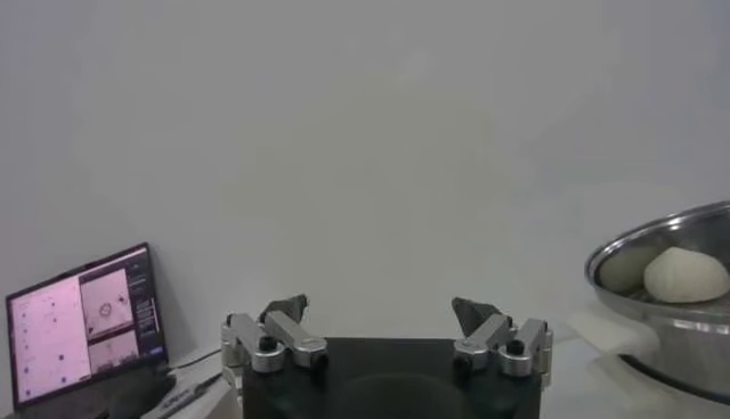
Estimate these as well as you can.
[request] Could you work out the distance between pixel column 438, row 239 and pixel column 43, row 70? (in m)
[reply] 0.951 metres
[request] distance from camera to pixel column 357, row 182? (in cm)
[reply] 73.3 centimetres
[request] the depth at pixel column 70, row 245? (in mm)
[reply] 871 millimetres
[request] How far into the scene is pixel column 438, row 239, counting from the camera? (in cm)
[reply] 71.5 centimetres
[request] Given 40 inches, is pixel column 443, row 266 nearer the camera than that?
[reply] Yes
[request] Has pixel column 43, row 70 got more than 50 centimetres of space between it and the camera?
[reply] Yes
